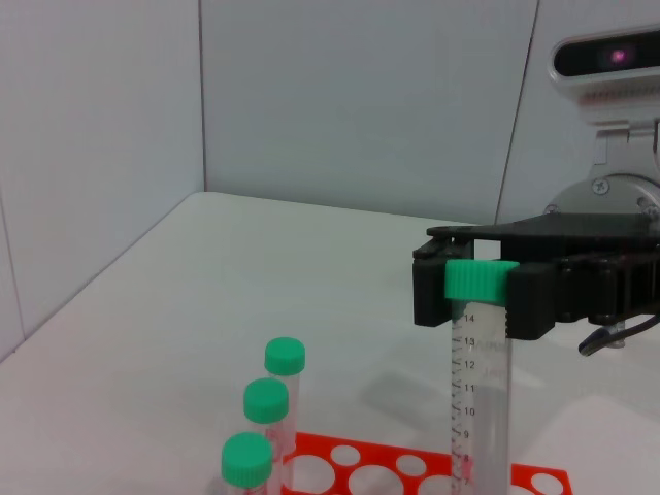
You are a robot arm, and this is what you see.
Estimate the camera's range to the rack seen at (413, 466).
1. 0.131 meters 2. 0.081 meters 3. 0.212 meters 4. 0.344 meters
4
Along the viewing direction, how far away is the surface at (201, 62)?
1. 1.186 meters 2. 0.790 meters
2
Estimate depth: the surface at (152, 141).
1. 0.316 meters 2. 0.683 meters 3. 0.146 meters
2
